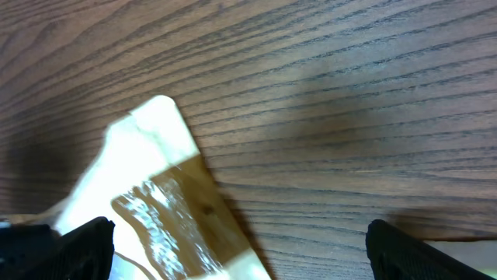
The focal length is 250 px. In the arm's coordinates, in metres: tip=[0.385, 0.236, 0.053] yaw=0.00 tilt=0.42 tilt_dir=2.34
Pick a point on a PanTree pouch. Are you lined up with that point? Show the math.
PanTree pouch: pixel (147, 187)
Going straight down, the gripper lands at: (275, 184)
Error right in the picture ~ -0.082 m
Error up in the picture ~ -0.007 m
Picture right, in the arm's axes = (cos(yaw), sin(yaw)) = (cos(0.00), sin(0.00)) = (1.000, 0.000)
Picture up, in the arm's axes = (-sin(yaw), cos(yaw)) = (0.000, 1.000)
Move = error right * picture right + error up * picture up = -0.082 * (1.000, 0.000) + (-0.007) * (0.000, 1.000) = (-0.082, -0.007) m
New position = tip + move = (0.385, 0.236) + (-0.082, -0.007) = (0.303, 0.229) m
Length of the move = sqrt((-0.082)**2 + (-0.007)**2) = 0.082 m
Lined up (within 0.02 m)? 0.082 >= 0.02, so no
